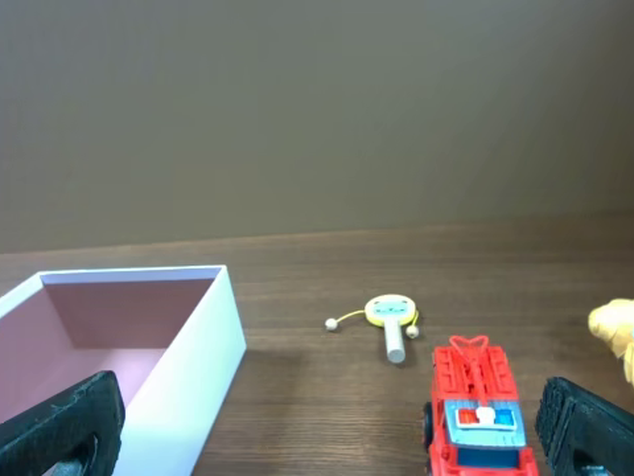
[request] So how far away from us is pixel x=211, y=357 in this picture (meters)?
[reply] approximately 0.339 m
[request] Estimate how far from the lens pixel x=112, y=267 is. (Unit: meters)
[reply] approximately 0.620 m
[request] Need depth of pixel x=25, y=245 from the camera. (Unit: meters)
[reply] approximately 0.711 m
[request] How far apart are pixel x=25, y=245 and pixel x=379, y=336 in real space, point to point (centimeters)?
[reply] approximately 61.7 cm
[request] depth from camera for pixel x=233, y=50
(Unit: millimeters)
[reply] approximately 538 mm
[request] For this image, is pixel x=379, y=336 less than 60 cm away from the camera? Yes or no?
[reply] yes
